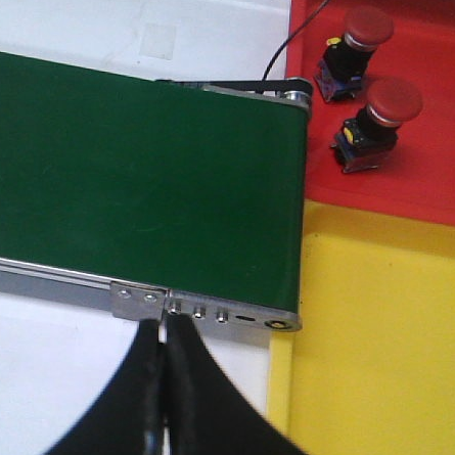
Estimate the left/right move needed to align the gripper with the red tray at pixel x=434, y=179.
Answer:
right by 21.9 centimetres
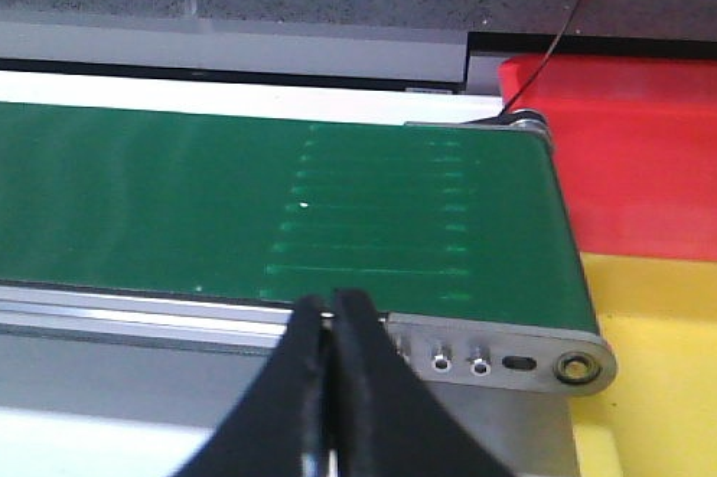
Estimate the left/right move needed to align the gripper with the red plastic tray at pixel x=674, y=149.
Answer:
right by 23.5 centimetres
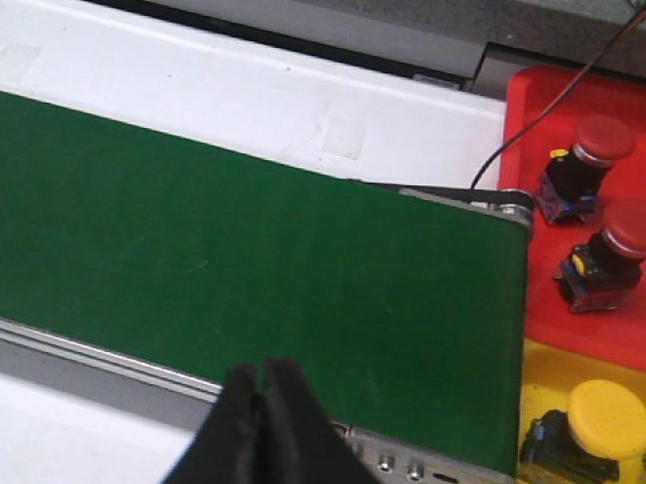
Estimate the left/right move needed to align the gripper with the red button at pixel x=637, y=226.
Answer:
right by 20.8 centimetres
